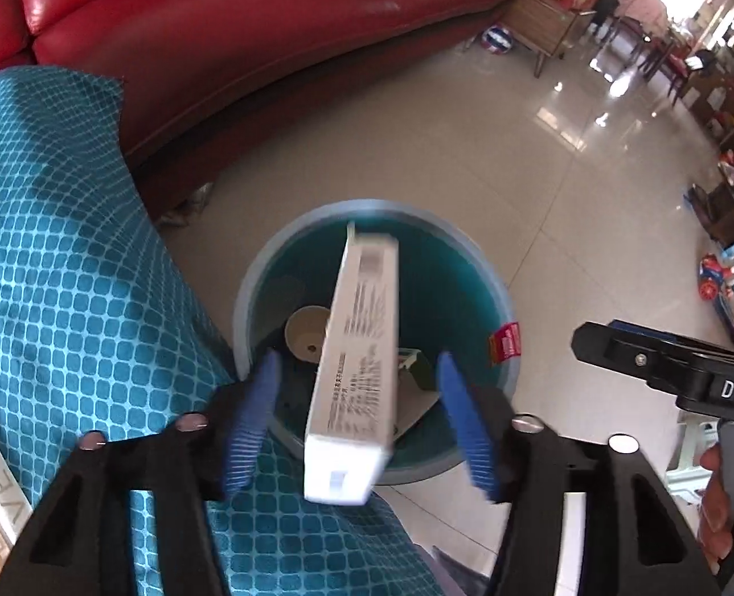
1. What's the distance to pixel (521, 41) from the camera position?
Looks like 125.4 centimetres.
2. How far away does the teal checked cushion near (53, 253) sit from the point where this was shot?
Somewhere near 14.8 centimetres.
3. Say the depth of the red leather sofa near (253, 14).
Its depth is about 43.0 centimetres.
